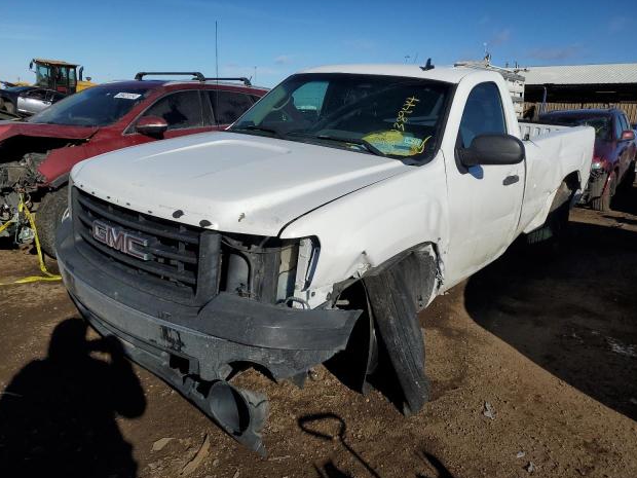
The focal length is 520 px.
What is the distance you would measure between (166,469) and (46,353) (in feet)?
4.97

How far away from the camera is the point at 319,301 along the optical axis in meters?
2.38

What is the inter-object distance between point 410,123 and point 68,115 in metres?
4.05

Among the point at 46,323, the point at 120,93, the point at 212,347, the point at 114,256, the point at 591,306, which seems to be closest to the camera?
the point at 212,347

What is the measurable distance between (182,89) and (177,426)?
4164 millimetres

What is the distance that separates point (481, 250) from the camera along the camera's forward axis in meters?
3.80

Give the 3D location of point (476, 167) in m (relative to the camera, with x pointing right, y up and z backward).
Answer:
(1.05, 0.48, -3.46)

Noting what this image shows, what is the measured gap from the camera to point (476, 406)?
3134 millimetres

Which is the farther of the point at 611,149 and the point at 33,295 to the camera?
the point at 611,149

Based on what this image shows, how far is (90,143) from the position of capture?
5.09 metres

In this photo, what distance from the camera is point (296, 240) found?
235 cm

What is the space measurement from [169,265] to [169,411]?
990mm

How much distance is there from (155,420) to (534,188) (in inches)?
136

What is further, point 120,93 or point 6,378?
point 120,93

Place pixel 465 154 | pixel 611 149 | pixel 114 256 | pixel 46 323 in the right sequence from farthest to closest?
1. pixel 611 149
2. pixel 46 323
3. pixel 465 154
4. pixel 114 256

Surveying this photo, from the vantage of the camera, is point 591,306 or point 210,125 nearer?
point 591,306

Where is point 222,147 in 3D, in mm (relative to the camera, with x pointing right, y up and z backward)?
(-614, 585, -3327)

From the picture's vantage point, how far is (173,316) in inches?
90.9

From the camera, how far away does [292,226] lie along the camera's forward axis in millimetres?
2239

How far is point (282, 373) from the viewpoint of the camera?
2268mm

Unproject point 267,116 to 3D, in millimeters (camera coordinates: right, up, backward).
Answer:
(-392, 942, -4007)

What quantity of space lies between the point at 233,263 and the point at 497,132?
8.35 ft

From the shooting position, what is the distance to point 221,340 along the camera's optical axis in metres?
2.20
